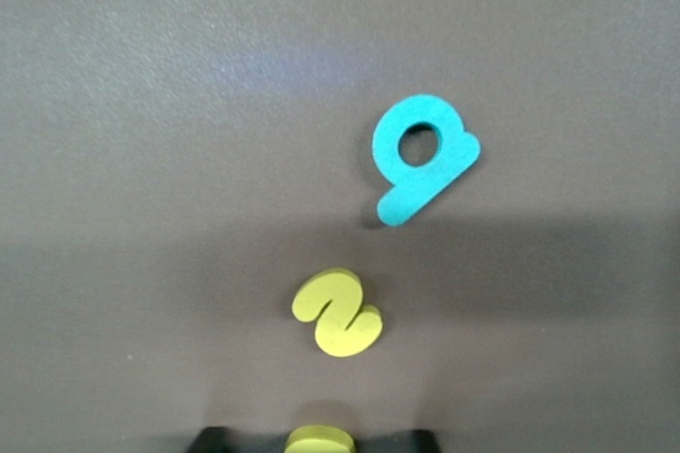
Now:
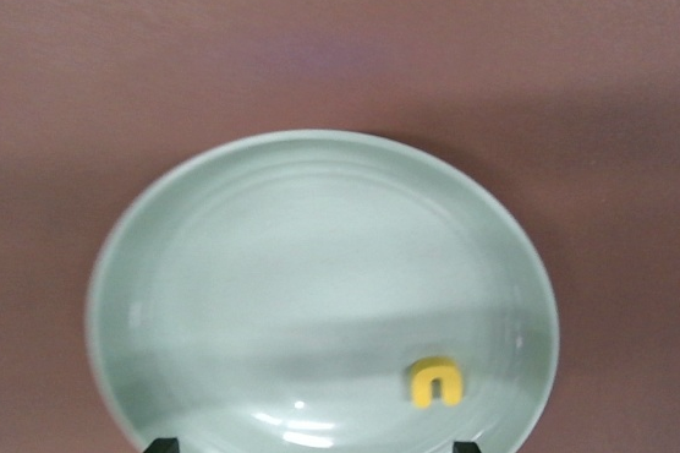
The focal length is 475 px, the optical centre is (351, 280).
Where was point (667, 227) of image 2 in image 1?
out of view
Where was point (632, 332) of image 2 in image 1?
out of view
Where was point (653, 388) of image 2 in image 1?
out of view
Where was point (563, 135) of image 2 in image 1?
out of view
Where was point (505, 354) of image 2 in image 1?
out of view
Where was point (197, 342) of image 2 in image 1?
out of view
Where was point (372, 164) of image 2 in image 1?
out of view
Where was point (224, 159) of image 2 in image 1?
out of view
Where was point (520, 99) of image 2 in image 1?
out of view
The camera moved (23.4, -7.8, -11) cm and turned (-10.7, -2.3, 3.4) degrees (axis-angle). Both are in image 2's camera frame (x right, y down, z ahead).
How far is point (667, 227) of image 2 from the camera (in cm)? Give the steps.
Same point in image 1: out of view, so can't triangulate
Depth ≈ 19.5 cm
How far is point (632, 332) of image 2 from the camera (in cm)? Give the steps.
Same point in image 1: out of view, so can't triangulate
Depth ≈ 21.6 cm
